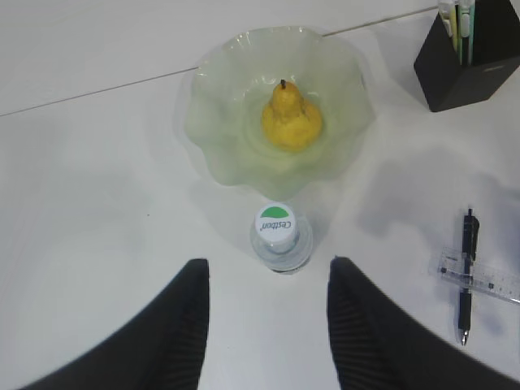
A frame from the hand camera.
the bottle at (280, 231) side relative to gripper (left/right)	Right.
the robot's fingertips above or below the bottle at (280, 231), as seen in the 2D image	Below.
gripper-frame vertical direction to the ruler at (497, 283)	Down.
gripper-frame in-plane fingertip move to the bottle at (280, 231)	Right 1.2 cm, down 7.1 cm.
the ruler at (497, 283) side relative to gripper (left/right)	Right.
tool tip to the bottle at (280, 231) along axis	16.7 cm.
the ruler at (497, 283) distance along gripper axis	27.1 cm.
